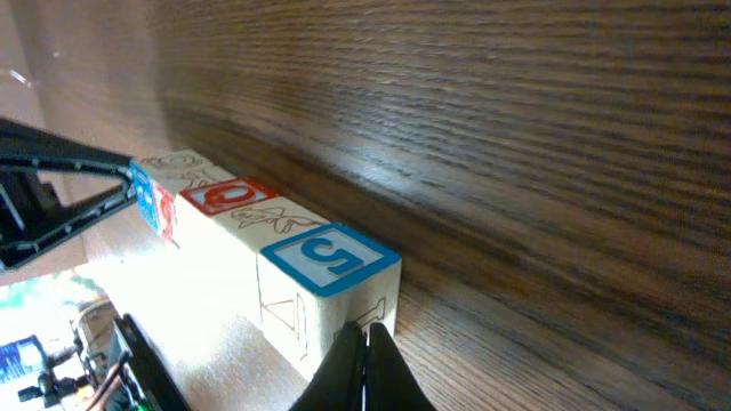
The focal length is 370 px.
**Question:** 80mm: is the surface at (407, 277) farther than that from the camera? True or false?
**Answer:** True

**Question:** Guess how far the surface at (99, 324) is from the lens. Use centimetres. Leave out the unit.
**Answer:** 197.8

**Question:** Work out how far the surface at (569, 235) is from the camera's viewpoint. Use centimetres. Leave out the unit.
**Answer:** 7.1

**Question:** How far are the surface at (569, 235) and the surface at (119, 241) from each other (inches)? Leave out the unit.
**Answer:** 19.7

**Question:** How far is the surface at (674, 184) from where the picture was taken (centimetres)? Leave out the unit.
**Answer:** 5.7

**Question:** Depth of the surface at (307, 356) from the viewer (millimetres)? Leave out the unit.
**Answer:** 96

